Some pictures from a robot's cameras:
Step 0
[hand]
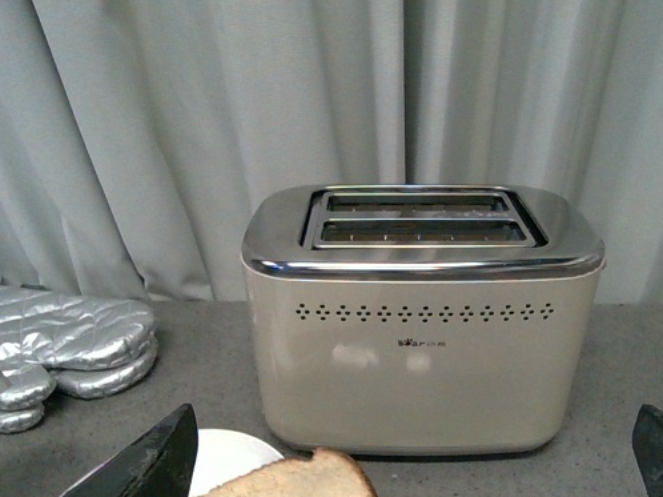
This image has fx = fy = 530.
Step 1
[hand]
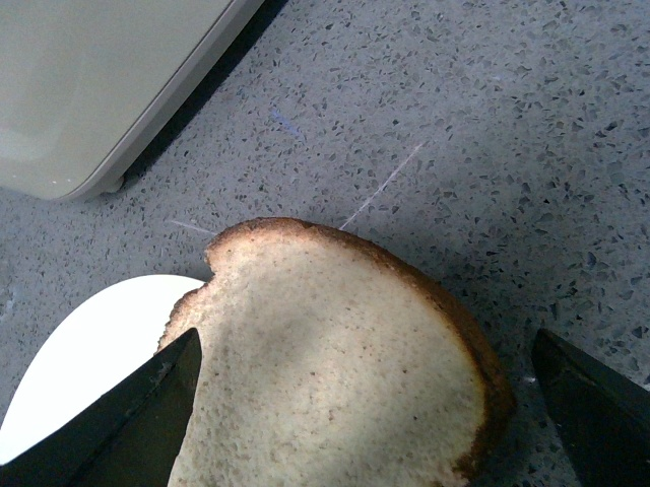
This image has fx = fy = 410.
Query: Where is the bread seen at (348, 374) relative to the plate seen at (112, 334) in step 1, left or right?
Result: Right.
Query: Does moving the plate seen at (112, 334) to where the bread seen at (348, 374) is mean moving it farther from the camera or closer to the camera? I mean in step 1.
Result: Closer.
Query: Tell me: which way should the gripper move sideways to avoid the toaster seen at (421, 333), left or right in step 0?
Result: Left.
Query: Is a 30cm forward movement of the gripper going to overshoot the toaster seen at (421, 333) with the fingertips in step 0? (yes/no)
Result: Yes.
